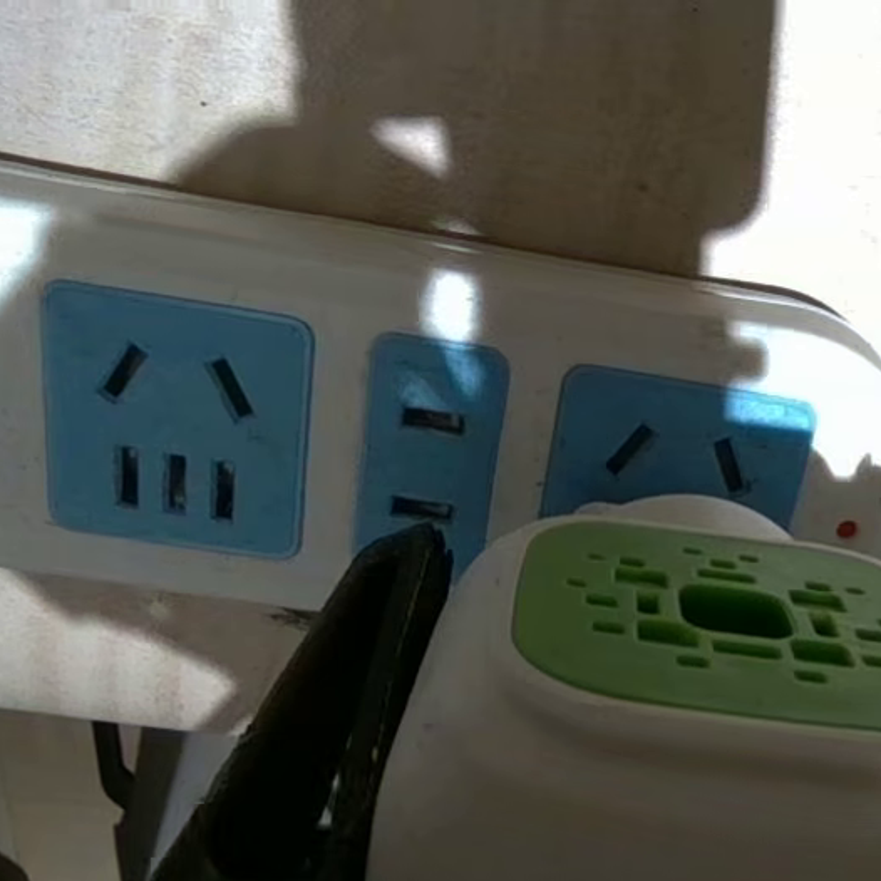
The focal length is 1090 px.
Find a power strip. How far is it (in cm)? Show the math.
Location: (17, 365)
Edges: (228, 595), (285, 214)
Size in the image = √((285 - 228)² + (595 - 214)²) = 385 px
Actual size ≈ 4.6 cm
Depth = focal length × actual size / size in the image = 1090 × 4.6 / 385 = 13.0 cm
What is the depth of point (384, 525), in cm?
13.3
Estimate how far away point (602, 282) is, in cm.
12.8
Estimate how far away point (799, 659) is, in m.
0.085
